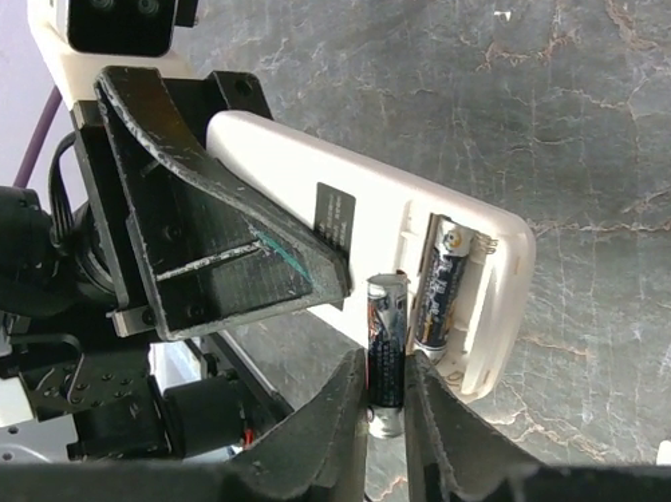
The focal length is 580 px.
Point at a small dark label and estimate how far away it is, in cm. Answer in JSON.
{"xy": [334, 220], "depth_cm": 17.1}
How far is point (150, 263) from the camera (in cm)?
20.4
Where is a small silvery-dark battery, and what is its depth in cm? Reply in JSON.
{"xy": [385, 285], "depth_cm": 13.6}
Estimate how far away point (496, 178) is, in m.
0.242
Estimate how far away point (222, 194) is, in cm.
18.7
